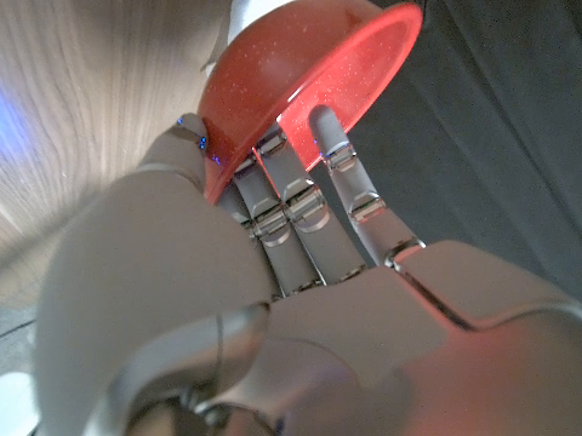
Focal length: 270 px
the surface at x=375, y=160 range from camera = 69.0 cm.
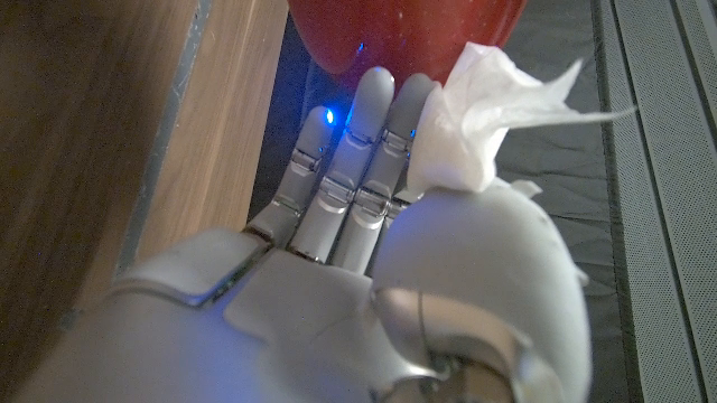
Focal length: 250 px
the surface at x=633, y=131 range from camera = 64.7 cm.
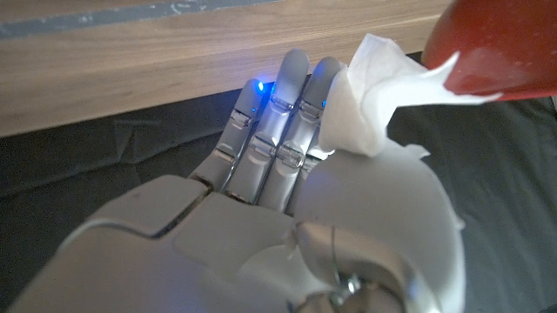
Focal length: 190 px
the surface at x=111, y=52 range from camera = 22.5 cm.
